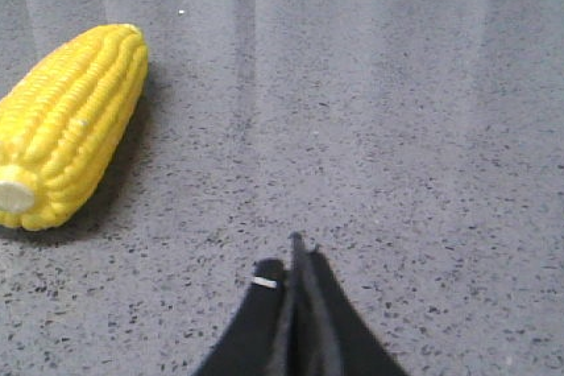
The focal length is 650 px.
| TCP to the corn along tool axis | 4.6 inches |
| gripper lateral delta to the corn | Left 3.6 inches |
